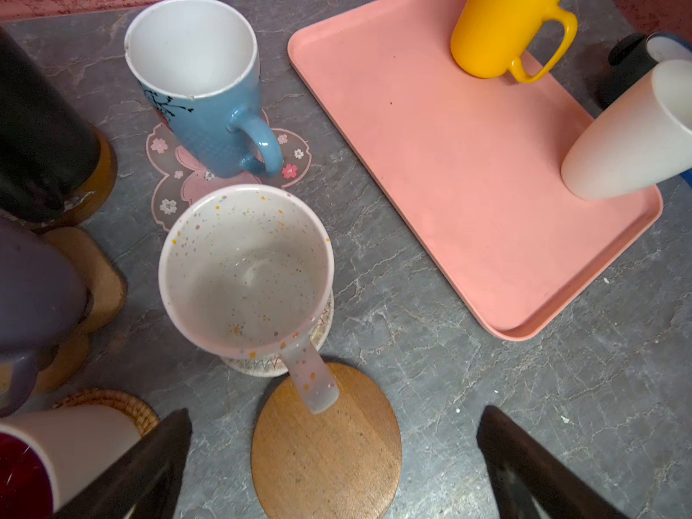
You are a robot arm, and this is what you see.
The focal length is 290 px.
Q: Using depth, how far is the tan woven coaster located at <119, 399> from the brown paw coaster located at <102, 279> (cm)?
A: 8.9 centimeters.
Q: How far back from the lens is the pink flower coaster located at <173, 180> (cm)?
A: 26.4 centimeters.
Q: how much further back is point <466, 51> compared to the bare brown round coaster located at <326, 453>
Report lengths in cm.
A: 12.7 centimeters.
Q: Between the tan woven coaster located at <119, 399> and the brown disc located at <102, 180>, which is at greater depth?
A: The brown disc.
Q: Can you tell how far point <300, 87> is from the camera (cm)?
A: 32.2 centimeters.
